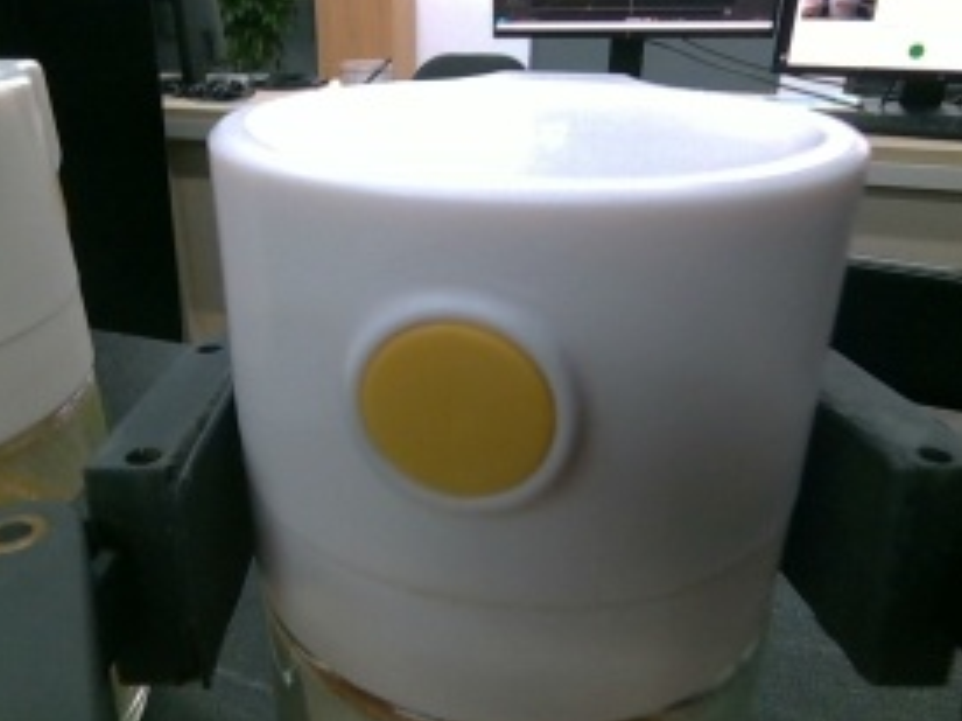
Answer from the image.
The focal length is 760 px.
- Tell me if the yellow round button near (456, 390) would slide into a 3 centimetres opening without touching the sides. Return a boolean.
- True
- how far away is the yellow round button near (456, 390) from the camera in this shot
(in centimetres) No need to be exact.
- 6 centimetres
